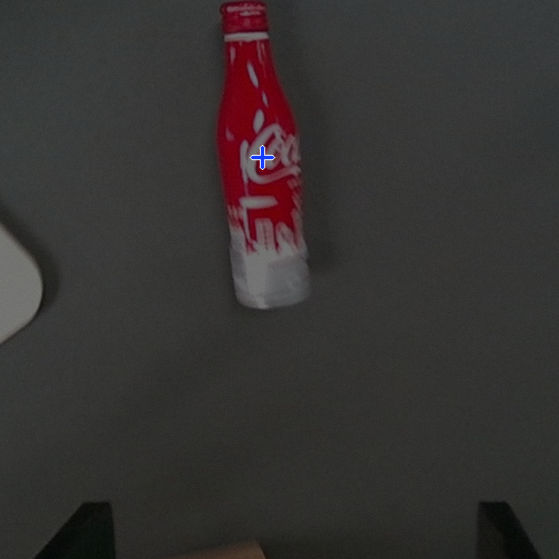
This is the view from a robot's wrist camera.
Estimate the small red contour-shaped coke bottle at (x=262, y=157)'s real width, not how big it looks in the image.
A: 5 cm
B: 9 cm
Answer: A: 5 cm
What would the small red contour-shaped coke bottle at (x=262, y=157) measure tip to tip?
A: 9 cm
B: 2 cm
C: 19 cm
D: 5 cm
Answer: C: 19 cm
